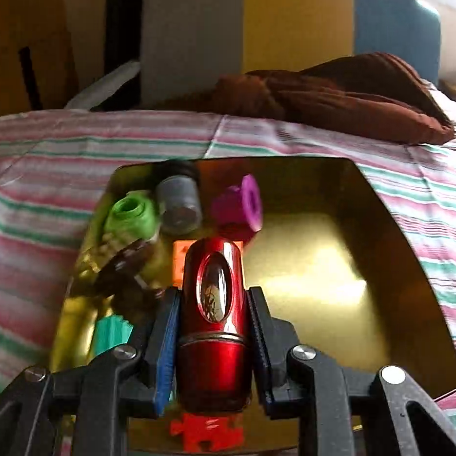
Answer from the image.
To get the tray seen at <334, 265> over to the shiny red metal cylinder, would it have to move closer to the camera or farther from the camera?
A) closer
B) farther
A
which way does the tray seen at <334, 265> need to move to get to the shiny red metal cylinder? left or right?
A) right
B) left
B
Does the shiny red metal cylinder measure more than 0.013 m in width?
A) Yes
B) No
A
